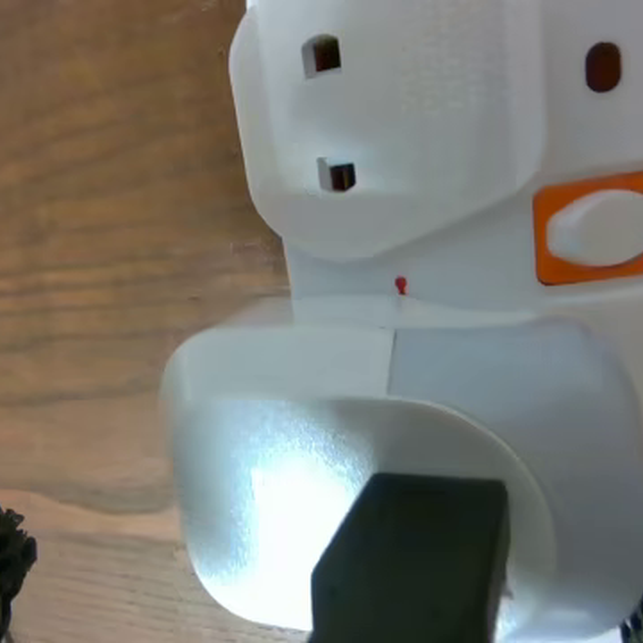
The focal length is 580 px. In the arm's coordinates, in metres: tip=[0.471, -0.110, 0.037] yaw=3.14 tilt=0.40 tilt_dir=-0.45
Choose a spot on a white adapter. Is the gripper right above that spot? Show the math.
White adapter: pixel (468, 127)
Going straight down, the gripper lands at: (280, 531)
Error right in the image ≈ 0.023 m
Error up in the image ≈ 0.064 m
Image right, in the arm's axes = (cos(yaw), sin(yaw)) = (cos(3.14), sin(3.14)) = (-1.000, 0.002)
Image up, in the arm's axes = (-sin(yaw), cos(yaw)) = (-0.002, -1.000)
Move = error right * image right + error up * image up = 0.023 * (-1.000, 0.002) + 0.064 * (-0.002, -1.000) = (-0.023, -0.064) m
Goal = tip + move = (0.471, -0.110) + (-0.023, -0.064) = (0.448, -0.174) m
Distance to move = sqrt((-0.023)^2 + (-0.064)^2) = 0.068 m
Lined up (within 0.02 m)? 0.068 >= 0.02, so no
